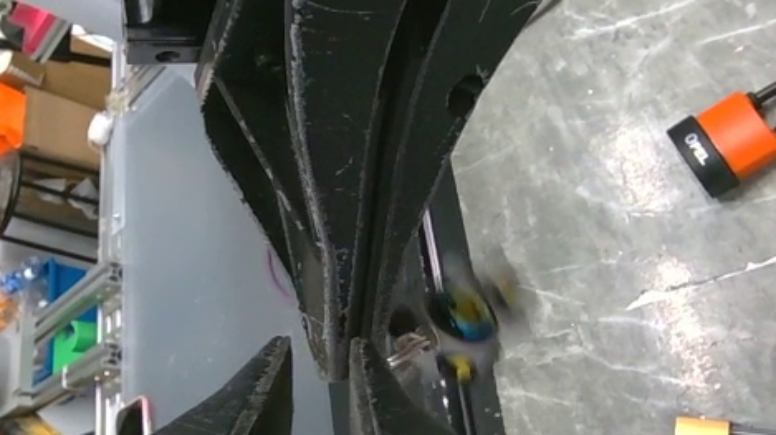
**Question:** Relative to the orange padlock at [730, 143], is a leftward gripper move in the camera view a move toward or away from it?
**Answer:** away from

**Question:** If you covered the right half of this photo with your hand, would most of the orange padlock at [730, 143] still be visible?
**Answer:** no

